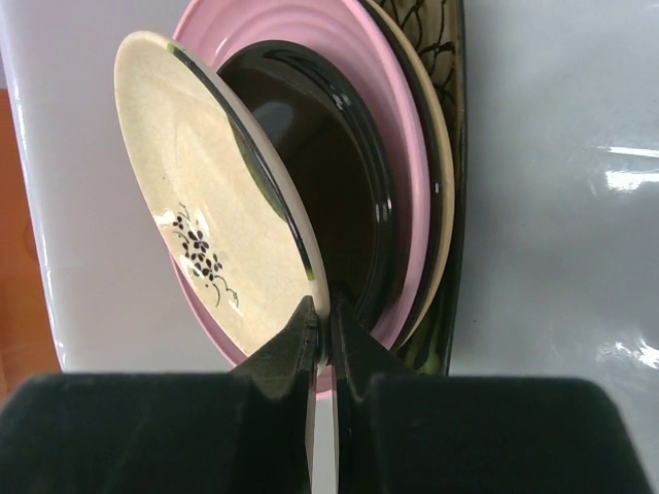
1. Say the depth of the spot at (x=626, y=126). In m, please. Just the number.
0.135
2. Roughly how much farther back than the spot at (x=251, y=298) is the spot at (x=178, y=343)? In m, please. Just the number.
0.132
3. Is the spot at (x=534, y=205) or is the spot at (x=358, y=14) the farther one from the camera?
spot at (x=534, y=205)
